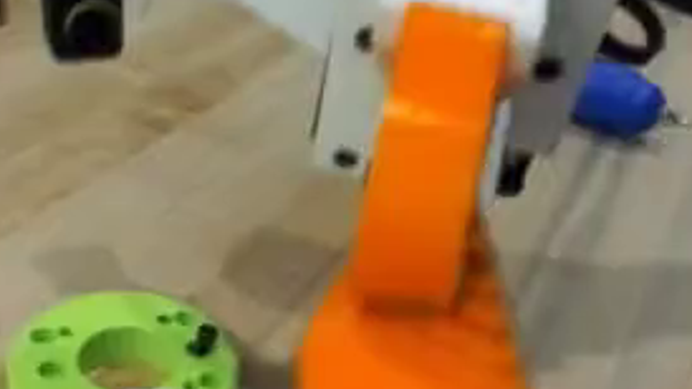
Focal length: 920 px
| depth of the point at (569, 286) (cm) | 49.2 |
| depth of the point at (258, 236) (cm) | 47.6 |
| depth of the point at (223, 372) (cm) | 35.9 |
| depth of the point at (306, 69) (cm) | 65.2 |
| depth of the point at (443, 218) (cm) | 14.4 |
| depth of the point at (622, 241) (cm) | 54.1 |
